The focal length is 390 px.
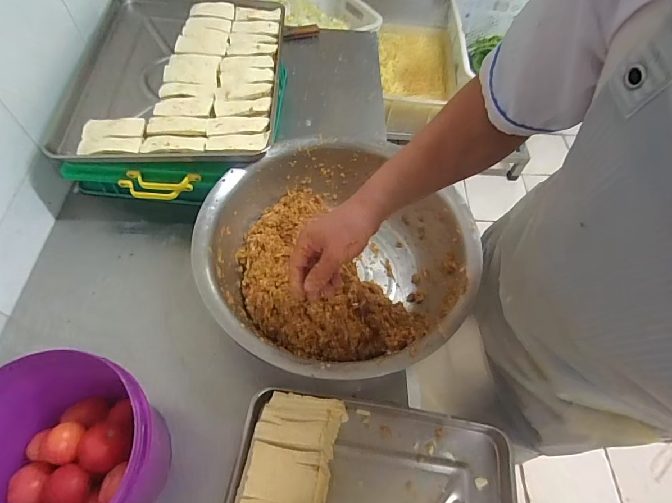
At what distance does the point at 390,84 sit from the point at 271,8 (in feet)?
2.769

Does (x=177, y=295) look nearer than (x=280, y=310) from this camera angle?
No

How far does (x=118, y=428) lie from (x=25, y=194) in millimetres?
500

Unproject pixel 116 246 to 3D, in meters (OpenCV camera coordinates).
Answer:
(-0.436, -0.011, 0.784)

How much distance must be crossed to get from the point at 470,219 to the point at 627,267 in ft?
1.274

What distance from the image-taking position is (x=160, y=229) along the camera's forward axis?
81.4cm

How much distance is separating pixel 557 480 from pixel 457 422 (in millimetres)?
876

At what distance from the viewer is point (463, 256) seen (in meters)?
0.659

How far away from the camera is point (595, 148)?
0.304 m

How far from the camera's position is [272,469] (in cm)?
55.8

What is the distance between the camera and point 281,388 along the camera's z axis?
0.649 m

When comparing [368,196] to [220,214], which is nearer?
[368,196]

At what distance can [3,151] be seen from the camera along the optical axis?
0.709 meters

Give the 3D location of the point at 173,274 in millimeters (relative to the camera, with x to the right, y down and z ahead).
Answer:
(-315, 45, 764)

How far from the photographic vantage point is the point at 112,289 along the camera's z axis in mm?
736

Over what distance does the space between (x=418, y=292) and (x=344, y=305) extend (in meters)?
0.184

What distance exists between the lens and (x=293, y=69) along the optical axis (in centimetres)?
107.3

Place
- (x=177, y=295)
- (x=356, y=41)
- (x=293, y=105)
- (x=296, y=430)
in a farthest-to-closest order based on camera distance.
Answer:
1. (x=356, y=41)
2. (x=293, y=105)
3. (x=177, y=295)
4. (x=296, y=430)

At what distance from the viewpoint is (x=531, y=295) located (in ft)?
1.516

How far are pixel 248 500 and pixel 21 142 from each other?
2.422 feet

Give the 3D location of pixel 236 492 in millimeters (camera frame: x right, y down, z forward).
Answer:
(-142, 344, 563)

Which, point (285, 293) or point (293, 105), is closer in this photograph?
point (285, 293)

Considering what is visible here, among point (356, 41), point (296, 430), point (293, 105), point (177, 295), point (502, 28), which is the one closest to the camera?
point (296, 430)
